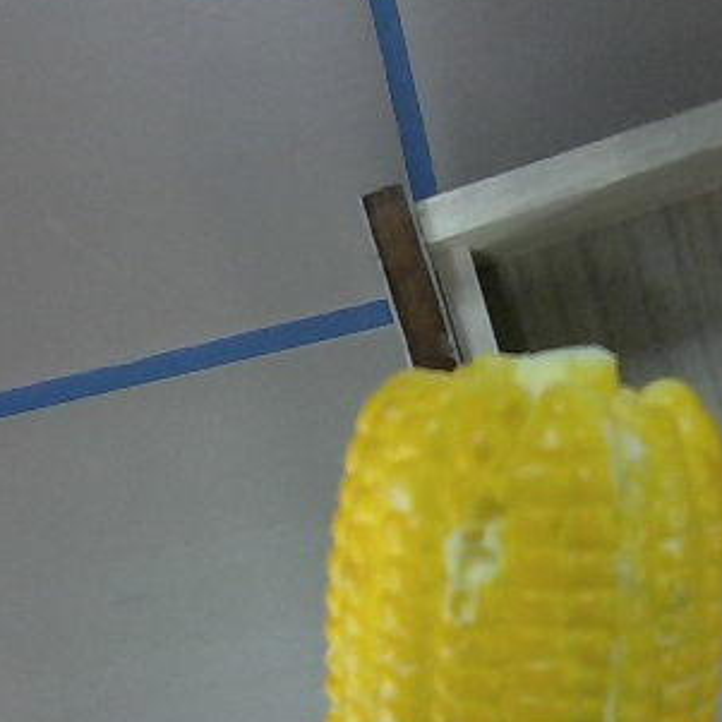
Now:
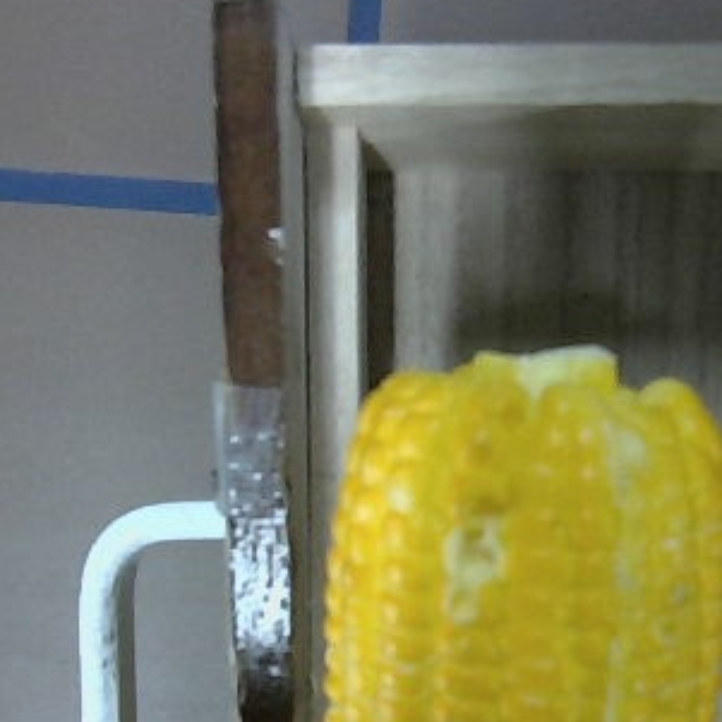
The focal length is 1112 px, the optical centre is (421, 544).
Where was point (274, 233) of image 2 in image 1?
[444, 337]
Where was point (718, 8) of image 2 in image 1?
[699, 39]
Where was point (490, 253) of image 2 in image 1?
[582, 299]
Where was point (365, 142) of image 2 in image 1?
[474, 252]
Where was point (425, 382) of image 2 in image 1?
moved
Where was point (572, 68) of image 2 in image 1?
[612, 156]
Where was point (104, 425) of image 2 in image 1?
[297, 525]
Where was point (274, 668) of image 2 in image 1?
hidden
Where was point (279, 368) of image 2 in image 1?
hidden
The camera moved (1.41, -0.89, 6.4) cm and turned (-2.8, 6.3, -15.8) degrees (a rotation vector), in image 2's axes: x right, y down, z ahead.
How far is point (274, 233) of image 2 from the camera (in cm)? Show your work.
Same point in image 1: (444, 337)
Lens distortion: small
Corrected for the turn = (444, 337) rotated by (2.8, -6.3, 15.8) degrees = (386, 278)
Disparity in x = 386 - 274 = 112 px
Pixels from centre = 386 - 421 = -35 px
Depth = (focal length * move right - pixels from centre * move ahead) / disparity = (1112 * 1.41 - (-35) * 6.4) / 112 = (1567.92 - (-224)) / 112 = 1791.92 / 112 = 16.0 cm
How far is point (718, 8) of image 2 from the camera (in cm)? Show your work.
Same point in image 1: (699, 39)
Lens distortion: small
Corrected for the turn = (699, 39) rotated by (2.8, -6.3, 15.8) degrees = (710, 66)
Disparity in y = 66 - 8 = 58 px
Pixels from centre = 66 - 544 = -478 px
Depth = (focal length * move down - pixels from centre * move ahead) / disparity = (1112 * (-0.89) - (-478) * 6.4) / 58 = (-989.68 - (-3059.2)) / 58 = 2069.52 / 58 = 35.7 cm
